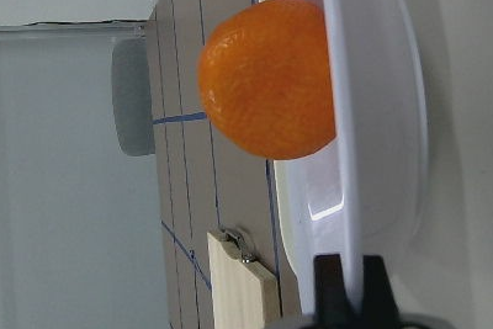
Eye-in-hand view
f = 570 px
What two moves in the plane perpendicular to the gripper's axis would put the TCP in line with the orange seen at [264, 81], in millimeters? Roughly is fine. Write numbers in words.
Twenty-three millimetres to the left and fifty-eight millimetres up.
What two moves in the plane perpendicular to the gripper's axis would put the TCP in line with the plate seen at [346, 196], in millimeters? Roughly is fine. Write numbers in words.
Three millimetres to the left and thirty-seven millimetres up.
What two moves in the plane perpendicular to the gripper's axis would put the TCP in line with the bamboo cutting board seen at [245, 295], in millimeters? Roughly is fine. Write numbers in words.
Sixty-nine millimetres to the left and one hundred seventy-six millimetres down.
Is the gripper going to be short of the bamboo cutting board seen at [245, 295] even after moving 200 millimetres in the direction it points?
Yes.
